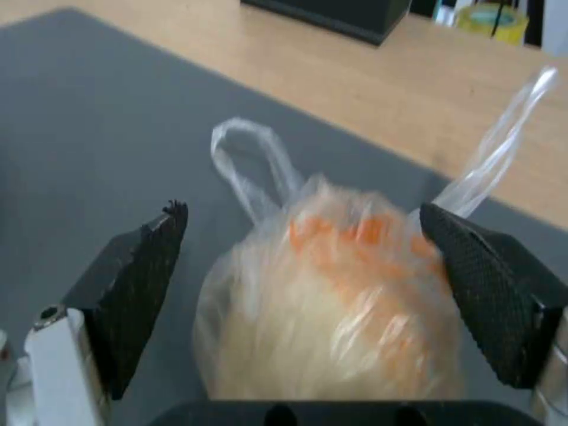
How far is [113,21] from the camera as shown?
31.4 cm

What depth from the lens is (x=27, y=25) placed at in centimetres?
30.0

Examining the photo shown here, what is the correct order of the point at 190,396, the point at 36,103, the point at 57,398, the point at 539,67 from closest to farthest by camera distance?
the point at 57,398 → the point at 190,396 → the point at 36,103 → the point at 539,67

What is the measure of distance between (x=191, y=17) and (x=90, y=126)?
0.176m

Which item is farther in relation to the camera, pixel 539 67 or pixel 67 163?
pixel 539 67

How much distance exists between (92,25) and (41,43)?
48 millimetres

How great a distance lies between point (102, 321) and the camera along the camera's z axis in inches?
2.86

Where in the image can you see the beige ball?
[331, 308]

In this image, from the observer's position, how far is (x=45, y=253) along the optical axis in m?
0.149

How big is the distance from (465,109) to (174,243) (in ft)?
0.791

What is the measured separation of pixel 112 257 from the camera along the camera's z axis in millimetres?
88

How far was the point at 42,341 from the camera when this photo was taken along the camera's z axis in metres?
0.065

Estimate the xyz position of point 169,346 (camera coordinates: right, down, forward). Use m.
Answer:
(-0.050, 0.042, 0.124)

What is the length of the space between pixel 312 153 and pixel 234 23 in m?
0.195

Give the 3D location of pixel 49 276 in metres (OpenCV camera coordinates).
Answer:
(-0.116, 0.022, 0.141)

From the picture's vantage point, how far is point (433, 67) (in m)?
0.279

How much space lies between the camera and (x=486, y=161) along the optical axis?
0.200 meters

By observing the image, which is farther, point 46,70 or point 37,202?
point 46,70
